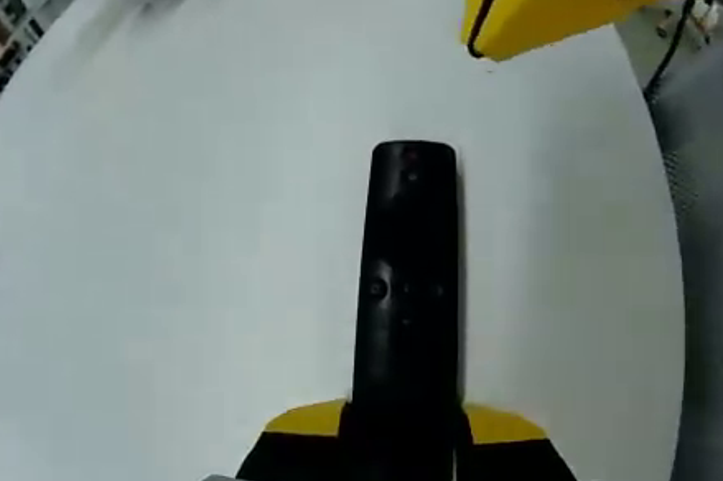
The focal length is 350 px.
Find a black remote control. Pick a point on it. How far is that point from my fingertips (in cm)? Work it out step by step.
Where the fingertips would meet: pixel (403, 362), depth ≈ 12.4 cm
Black remote control: pixel (401, 415), depth ≈ 10.2 cm
Ahead = object depth - fingertip depth = 10.2 - 12.4 = -2.2 cm
Right of the fingertips ≈ 0.0 cm
Down from the fingertips ≈ 1.1 cm
Distance = √(ahead² + right² + down²) = √((-2.2)² + 0.0² + 1.1²) = 2.5 cm
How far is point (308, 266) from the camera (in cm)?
14.6
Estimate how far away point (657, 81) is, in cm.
17.7
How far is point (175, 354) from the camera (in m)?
0.131
